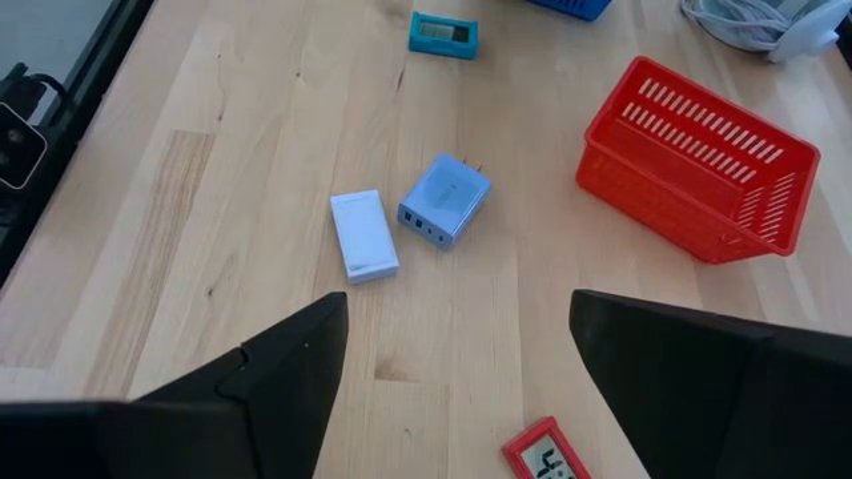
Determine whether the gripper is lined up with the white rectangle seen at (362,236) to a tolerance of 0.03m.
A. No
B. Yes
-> A
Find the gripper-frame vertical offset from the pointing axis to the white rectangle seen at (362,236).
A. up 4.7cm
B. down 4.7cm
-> B
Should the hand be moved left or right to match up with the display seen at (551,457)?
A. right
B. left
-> A
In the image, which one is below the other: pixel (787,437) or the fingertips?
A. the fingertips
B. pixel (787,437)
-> B
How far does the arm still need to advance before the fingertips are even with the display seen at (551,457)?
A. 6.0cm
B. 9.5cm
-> B
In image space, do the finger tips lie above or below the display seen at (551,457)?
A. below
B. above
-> B
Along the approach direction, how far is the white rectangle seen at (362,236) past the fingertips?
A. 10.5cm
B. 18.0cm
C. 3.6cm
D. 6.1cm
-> B
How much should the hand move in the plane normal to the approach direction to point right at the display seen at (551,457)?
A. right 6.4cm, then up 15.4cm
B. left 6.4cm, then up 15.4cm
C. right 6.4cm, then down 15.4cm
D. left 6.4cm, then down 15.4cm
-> C
